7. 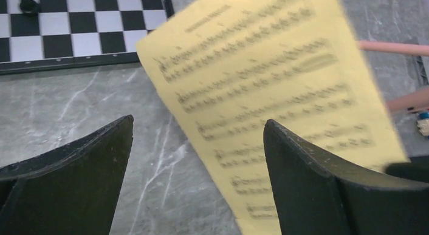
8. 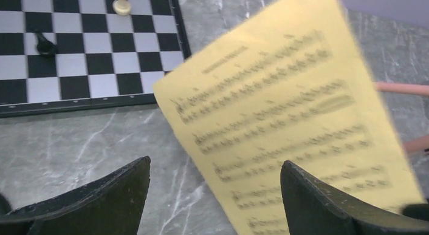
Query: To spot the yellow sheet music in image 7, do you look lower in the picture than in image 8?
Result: no
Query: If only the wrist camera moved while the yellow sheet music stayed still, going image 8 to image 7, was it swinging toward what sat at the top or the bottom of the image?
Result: the bottom
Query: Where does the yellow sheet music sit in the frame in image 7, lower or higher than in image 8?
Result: higher
